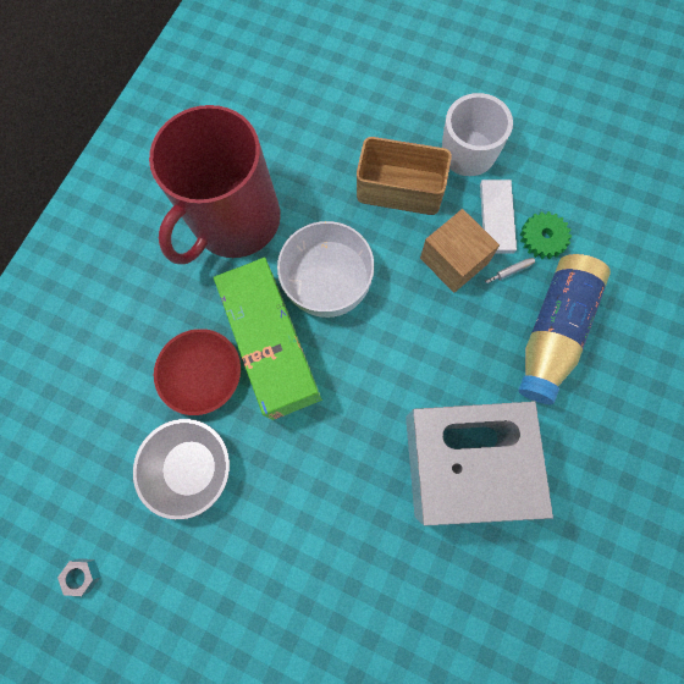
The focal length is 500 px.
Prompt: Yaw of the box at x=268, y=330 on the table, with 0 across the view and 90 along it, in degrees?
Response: approx. 68°

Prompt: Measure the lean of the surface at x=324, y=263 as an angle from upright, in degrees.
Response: approx. 90°

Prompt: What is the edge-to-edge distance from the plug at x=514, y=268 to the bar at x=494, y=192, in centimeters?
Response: approx. 1.1 centimetres

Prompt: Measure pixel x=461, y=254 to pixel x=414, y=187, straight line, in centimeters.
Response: approx. 10.4 centimetres

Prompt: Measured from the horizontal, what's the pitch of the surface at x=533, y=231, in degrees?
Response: approx. 1°

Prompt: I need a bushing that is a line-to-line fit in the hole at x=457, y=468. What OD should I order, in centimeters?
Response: approx. 0.8 centimetres

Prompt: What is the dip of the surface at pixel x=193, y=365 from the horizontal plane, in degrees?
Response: approx. 0°

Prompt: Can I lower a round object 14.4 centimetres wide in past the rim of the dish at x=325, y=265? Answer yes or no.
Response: no

